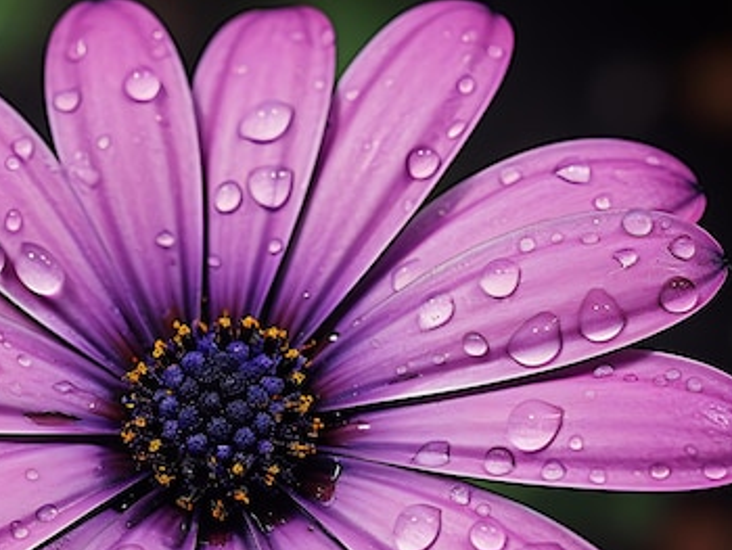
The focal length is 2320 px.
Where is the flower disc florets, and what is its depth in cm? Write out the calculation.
Pixel: (220, 413)
Edges: (168, 488), (281, 329)
Apparent size = sqrt((281 - 168)^2 + (488 - 329)^2) = 195 px
Actual size: about 1.2 cm
Depth = focal length * actual size / apparent size = 2320 * 1.2 / 195 = 14.3 cm
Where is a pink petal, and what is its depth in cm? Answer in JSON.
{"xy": [584, 429], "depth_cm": 12.8}
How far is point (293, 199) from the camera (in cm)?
14.0
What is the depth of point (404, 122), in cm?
13.7
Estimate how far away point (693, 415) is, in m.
0.127
